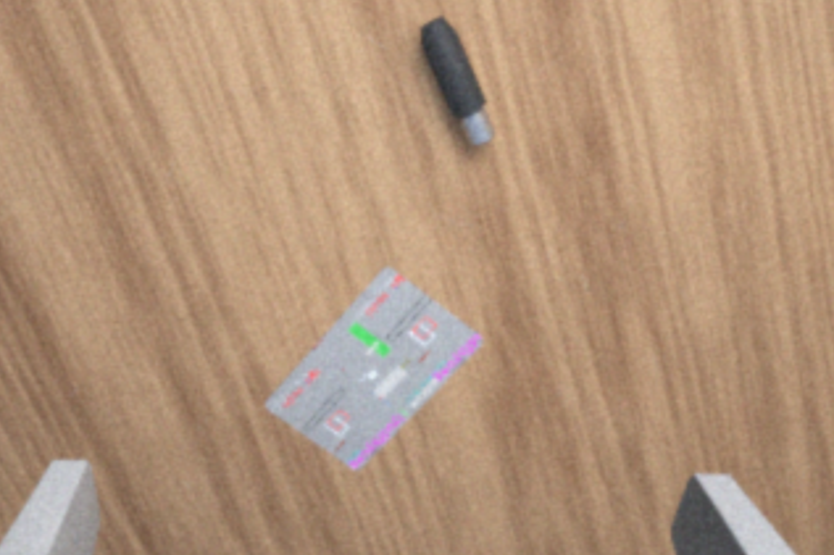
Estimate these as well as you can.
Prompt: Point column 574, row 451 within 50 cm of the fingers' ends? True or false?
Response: True.

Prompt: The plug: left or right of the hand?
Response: Right.

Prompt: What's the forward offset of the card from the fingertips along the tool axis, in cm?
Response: 19.8 cm.

